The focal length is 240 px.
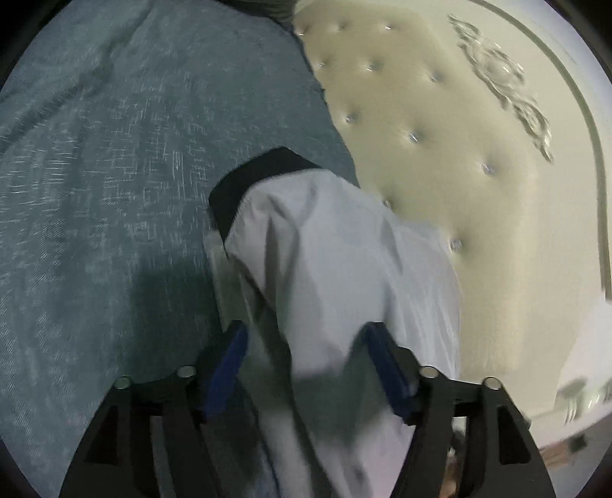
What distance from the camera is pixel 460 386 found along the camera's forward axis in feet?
0.224

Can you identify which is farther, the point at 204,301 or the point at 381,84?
the point at 381,84

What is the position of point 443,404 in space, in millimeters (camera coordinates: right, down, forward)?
(45, 47, 57)

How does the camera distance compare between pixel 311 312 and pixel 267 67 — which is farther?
pixel 267 67

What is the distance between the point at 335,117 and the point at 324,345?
35.7cm

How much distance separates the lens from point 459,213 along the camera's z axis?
27.1cm

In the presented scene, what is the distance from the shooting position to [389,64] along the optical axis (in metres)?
0.253

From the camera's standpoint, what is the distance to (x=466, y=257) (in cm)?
27.9

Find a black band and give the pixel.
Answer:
(245, 184)

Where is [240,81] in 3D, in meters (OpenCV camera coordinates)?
(-0.085, -0.232, 0.235)

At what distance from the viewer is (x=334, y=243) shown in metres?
0.119

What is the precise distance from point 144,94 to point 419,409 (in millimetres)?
289

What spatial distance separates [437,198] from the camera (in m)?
0.284

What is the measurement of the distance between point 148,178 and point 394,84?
1.118 feet

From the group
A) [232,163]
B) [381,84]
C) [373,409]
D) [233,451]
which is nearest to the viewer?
[373,409]

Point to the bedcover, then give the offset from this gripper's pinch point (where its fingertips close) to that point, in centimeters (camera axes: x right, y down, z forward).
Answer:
(115, 192), offset (-13.4, -8.2, -0.8)

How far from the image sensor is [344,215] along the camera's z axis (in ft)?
0.430

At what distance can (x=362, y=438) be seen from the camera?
93 millimetres
